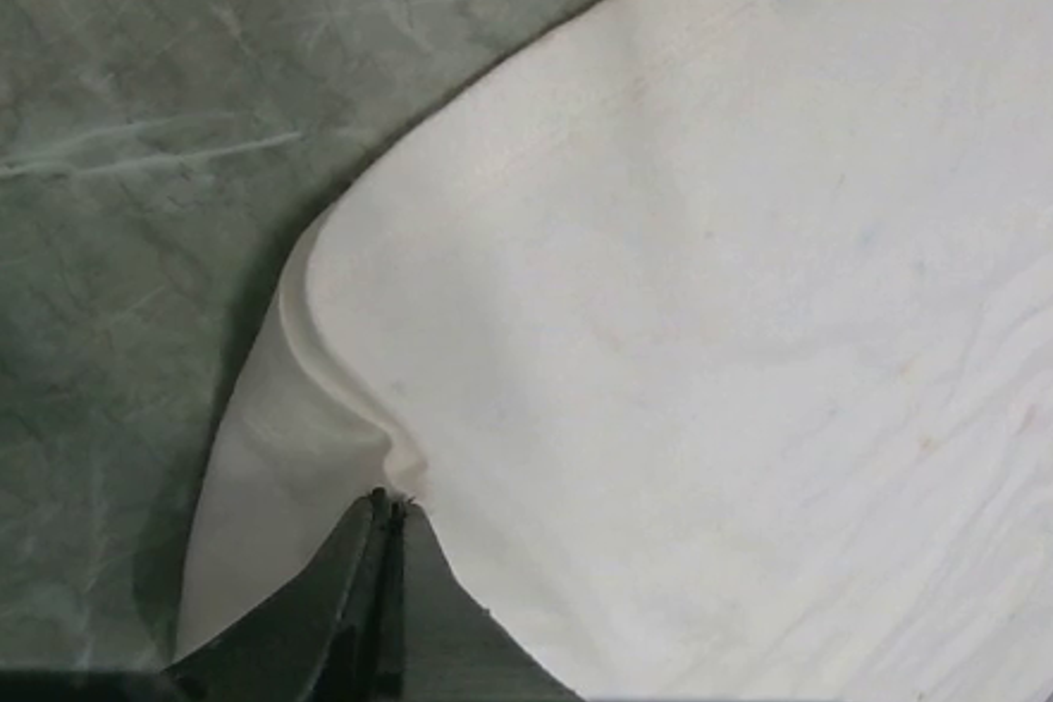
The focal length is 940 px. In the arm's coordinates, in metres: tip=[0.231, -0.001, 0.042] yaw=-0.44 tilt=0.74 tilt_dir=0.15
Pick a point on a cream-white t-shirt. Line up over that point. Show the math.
Cream-white t-shirt: at (791, 309)
Spot straight below the gripper: (303, 449)
Error right in the image ≈ 0.153 m
Error up in the image ≈ -0.010 m, after correcting for the viewing angle (in raw pixels, the point is above the landing spot)
Image right, in the arm's axes = (cos(yaw), sin(yaw)) = (cos(-0.44), sin(-0.44)) = (0.905, -0.426)
Image up, in the arm's axes = (-sin(yaw), cos(yaw)) = (0.426, 0.905)
Move = error right × image right + error up × image up = 0.153 × (0.905, -0.426) + (-0.010) × (0.426, 0.905) = (0.134, -0.074) m
Target = tip + move = (0.231, -0.001) + (0.134, -0.074) = (0.365, -0.075) m
Distance to move = √(0.134² + (-0.074)²) = 0.153 m
Lined up already (within 0.02 m)? 0.153 ≥ 0.02, so no
